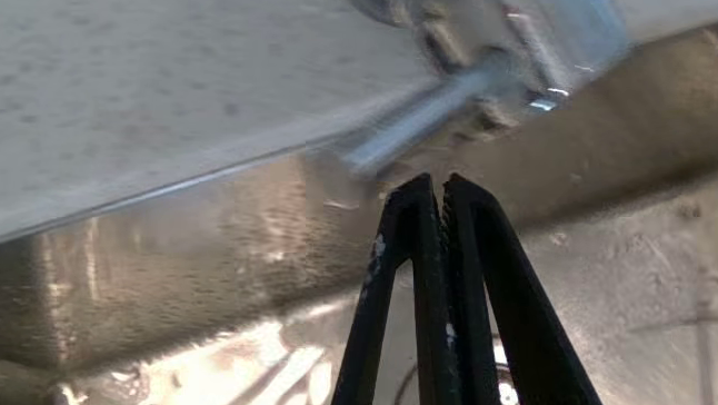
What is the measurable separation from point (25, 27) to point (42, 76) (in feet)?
0.07

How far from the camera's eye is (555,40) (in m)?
0.17

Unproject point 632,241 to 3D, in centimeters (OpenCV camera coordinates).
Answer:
(17.6, 2.5, 45.8)

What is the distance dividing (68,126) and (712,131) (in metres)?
0.32

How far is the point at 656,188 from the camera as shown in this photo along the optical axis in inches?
17.79

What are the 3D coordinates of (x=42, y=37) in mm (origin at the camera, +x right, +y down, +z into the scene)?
(-115, -60, 270)

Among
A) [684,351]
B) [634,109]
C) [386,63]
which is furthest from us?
[684,351]

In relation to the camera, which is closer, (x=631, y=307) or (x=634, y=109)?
(x=634, y=109)

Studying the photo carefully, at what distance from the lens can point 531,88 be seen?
17.2 cm

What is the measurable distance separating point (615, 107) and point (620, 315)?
179 mm

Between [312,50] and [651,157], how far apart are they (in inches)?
8.90

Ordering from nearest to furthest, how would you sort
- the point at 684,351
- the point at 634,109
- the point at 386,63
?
the point at 386,63 < the point at 634,109 < the point at 684,351

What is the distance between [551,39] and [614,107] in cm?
16.8

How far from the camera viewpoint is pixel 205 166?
258 mm

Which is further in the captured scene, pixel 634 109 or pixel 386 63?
pixel 634 109

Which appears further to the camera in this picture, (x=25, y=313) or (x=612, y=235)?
(x=612, y=235)

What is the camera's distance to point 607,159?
38.1 centimetres

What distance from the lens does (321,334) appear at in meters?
0.45

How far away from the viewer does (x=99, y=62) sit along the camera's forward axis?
267mm

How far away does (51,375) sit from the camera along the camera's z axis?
0.44 meters

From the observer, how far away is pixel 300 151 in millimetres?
263

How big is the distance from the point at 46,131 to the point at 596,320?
33.7cm

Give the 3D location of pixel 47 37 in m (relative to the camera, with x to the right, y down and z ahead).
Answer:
(-0.114, -0.060, 0.270)
